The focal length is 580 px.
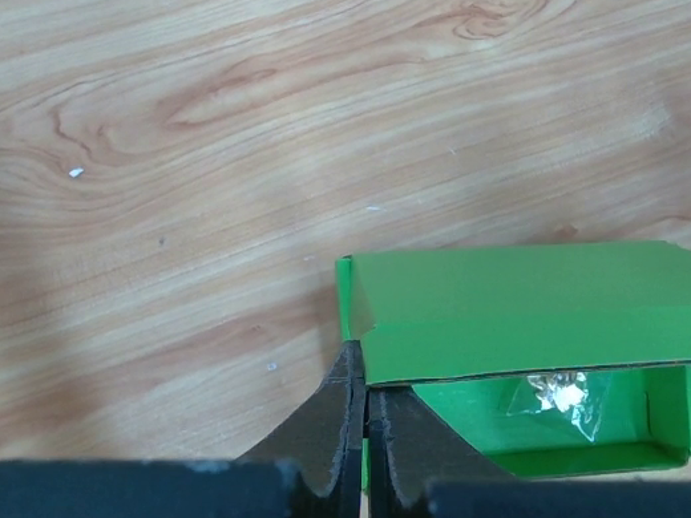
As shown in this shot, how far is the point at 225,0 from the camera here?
24.6 centimetres

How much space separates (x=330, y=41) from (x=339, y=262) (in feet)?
0.310

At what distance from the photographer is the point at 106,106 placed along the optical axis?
235mm

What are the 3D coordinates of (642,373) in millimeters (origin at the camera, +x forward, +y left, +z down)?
(220, -118, 46)

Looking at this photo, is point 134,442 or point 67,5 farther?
point 67,5

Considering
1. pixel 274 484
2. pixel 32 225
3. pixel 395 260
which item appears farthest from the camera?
pixel 32 225

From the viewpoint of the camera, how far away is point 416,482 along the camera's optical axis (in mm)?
67

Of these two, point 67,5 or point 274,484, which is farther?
point 67,5

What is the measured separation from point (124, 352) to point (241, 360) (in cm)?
4.4

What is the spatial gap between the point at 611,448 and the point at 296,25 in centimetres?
21.4

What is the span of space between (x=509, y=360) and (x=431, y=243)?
0.125 meters

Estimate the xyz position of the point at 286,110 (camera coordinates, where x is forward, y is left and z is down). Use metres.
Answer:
(0.240, 0.024, -0.060)

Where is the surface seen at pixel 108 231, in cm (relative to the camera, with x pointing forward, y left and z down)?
(22.7, 9.1, -1.0)

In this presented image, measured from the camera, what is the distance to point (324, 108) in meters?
0.241

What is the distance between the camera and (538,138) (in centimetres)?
24.4

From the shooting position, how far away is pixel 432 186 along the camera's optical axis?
0.781 feet

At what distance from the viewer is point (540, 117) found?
9.69 inches

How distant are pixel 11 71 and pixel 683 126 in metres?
0.283

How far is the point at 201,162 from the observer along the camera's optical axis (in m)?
0.234

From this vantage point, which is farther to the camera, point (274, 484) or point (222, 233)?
point (222, 233)

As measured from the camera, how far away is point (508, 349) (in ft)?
0.376

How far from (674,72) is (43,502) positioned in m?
0.293

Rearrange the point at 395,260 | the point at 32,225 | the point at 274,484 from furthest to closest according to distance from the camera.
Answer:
the point at 32,225
the point at 395,260
the point at 274,484
